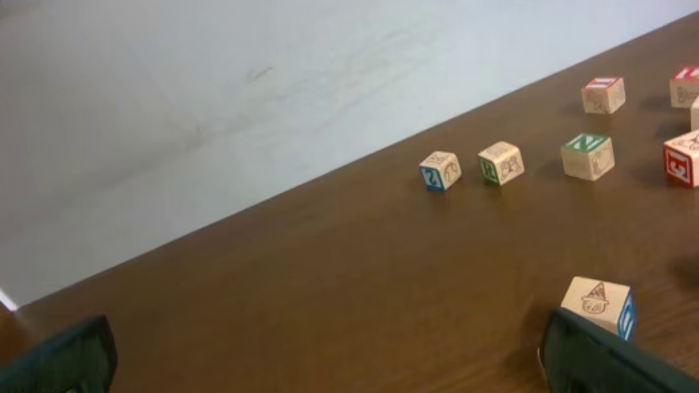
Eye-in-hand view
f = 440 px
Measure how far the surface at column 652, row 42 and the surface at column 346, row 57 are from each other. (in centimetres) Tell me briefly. Close to 41.0 cm.
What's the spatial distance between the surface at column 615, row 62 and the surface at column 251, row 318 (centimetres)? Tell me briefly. Roughly 56.0 cm.
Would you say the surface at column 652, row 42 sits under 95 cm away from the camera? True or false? true
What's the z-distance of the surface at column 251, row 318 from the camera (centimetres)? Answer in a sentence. It's 42.5 cm away.
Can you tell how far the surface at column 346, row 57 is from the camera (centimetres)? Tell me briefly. Approximately 57.5 cm.
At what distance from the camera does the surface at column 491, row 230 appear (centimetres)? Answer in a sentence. I'd estimate 39.9 cm.
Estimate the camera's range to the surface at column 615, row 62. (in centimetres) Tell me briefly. Depth: 58.2 cm.
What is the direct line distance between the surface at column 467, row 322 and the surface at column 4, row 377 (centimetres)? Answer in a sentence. It's about 30.1 cm.
